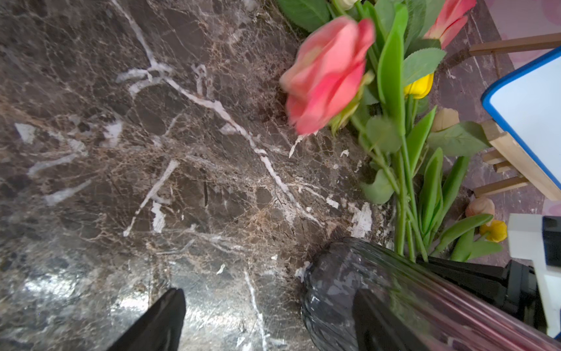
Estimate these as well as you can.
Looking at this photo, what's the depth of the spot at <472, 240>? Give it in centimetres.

37.4 centimetres.

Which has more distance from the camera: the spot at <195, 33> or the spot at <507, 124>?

The spot at <507, 124>.

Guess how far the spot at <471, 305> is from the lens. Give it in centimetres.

14.1 centimetres.

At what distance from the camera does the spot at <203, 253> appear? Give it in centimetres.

16.3 centimetres.

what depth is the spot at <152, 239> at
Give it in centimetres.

14.5 centimetres.

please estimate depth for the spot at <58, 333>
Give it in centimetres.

12.1 centimetres.

